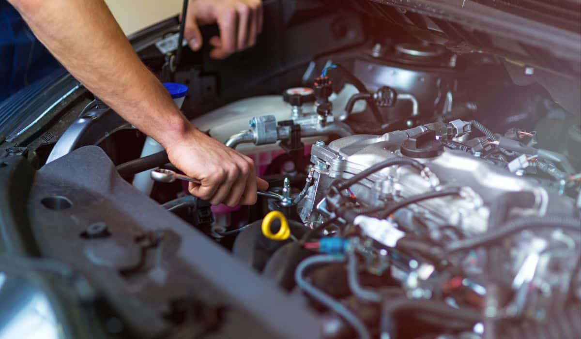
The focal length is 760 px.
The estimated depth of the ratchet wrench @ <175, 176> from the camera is 39 in.
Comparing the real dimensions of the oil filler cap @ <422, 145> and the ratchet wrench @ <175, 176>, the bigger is the ratchet wrench.
